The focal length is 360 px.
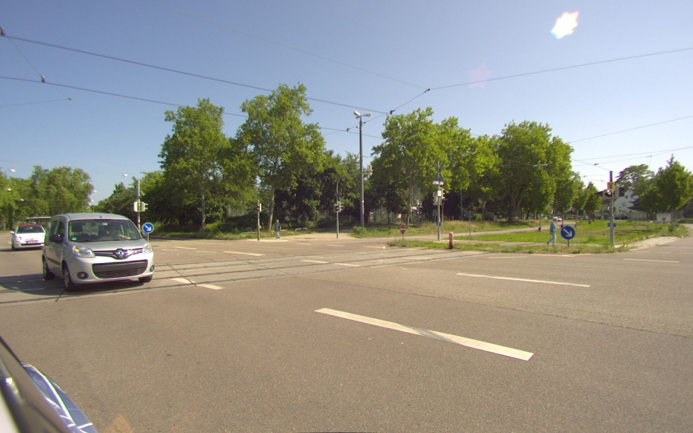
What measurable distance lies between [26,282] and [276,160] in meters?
29.0

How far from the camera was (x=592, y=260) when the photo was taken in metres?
12.0

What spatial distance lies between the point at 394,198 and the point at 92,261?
152 feet

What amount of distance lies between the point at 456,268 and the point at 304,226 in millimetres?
32270

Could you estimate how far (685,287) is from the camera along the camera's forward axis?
722cm

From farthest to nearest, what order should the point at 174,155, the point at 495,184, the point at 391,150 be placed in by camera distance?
the point at 495,184
the point at 391,150
the point at 174,155

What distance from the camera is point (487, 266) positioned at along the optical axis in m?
10.8

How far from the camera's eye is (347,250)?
58.4 feet

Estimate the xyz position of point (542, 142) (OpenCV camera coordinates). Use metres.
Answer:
(29.29, -10.28, 52.35)

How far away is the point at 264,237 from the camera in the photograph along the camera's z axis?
32.0m

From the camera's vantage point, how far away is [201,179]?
41.4m

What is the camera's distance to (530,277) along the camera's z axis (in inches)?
340

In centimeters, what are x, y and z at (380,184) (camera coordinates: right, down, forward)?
(565, -424, 5122)

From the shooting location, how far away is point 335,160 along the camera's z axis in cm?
4601

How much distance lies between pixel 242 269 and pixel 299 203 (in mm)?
38264

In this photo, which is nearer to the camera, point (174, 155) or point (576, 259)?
point (576, 259)

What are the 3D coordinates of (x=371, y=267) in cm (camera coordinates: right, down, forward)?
(95, 158, 1117)

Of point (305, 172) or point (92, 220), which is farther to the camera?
point (305, 172)

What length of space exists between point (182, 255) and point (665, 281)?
1599 cm

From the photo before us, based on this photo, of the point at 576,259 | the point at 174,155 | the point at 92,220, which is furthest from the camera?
the point at 174,155

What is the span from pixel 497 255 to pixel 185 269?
1150 centimetres

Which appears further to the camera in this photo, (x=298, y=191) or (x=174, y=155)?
(x=298, y=191)

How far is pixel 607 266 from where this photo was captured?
34.8ft
